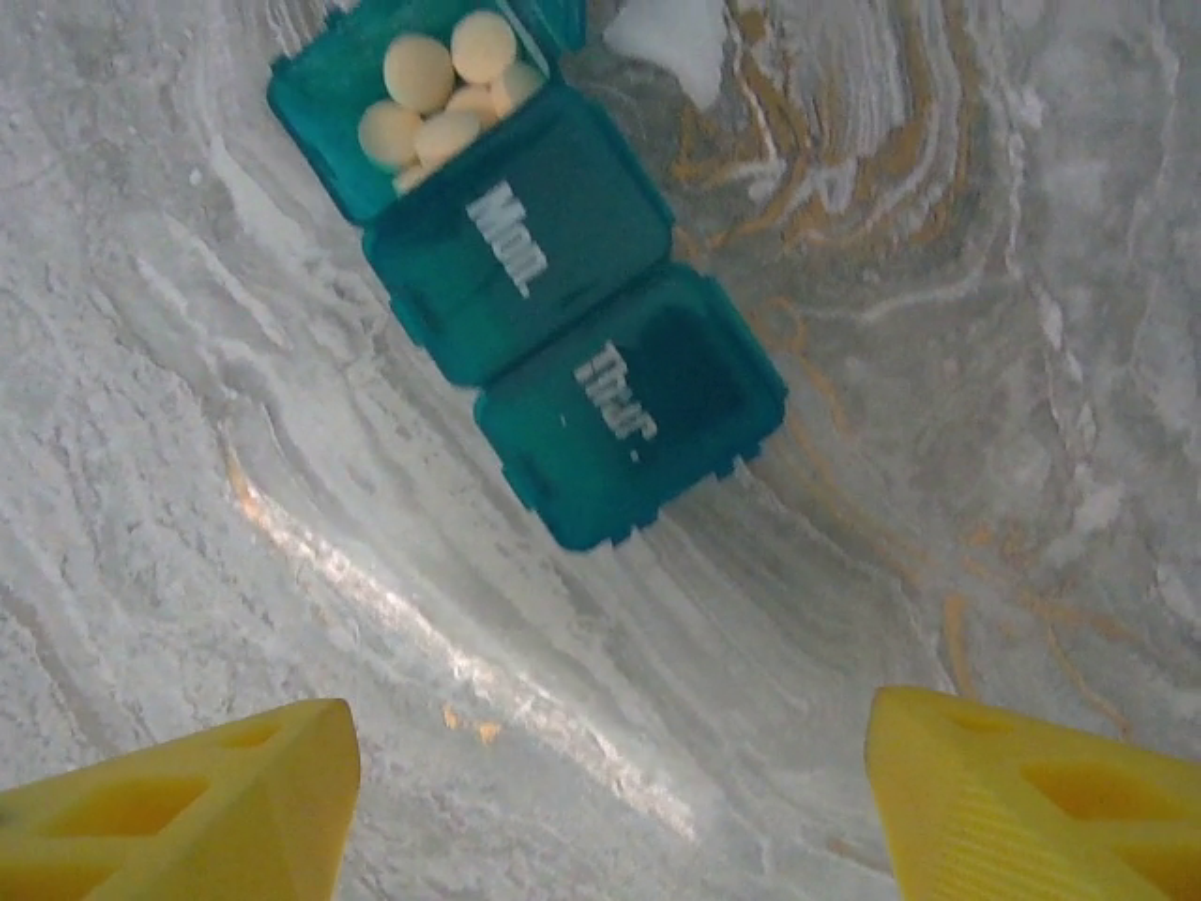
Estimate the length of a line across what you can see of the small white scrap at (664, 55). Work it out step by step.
Actual size ≈ 1.7 cm
Opposite edges: (622, 55), (723, 55)
Apparent size = 723 - 622 = 101 px
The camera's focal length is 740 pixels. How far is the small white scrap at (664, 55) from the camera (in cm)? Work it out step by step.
Depth = focal length × actual size / apparent size = 740 × 1.7 / 101 = 12.5 cm
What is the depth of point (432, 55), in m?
0.105
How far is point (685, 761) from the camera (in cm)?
13.3
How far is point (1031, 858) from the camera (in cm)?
6.0
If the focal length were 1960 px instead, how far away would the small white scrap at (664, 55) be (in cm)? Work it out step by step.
Depth = focal length × actual size / apparent size = 1960 × 1.7 / 101 = 33.0 cm
